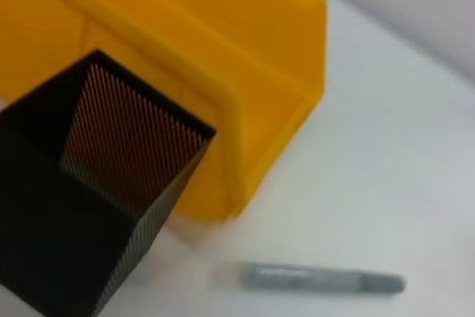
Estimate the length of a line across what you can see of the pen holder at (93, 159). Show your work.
Physical size ≈ 12.7 cm
Edge pixels: (2, 284), (141, 81)
Size in the image = √((141 - 2)² + (284 - 81)²) = 246 px
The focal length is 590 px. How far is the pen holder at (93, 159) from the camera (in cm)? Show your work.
Depth = focal length × physical size / size in the image = 590 × 12.7 / 246 = 30.5 cm
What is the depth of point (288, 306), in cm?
37.1
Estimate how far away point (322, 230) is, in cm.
42.6
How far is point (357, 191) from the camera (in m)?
0.469
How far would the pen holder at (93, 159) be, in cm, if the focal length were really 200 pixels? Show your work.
Depth = focal length × physical size / size in the image = 200 × 12.7 / 246 = 10.3 cm
